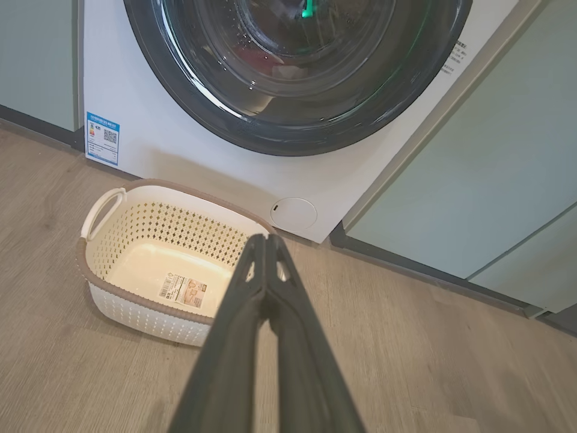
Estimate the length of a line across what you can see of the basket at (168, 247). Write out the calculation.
Physical size ~ 25.6 cm
Endpoints: (132, 328), (195, 190)
Size in pixels = sqrt((195 - 132)**2 + (328 - 190)**2) = 152 px
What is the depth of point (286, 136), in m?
0.548
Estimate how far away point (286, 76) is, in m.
0.522
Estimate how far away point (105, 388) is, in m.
0.423
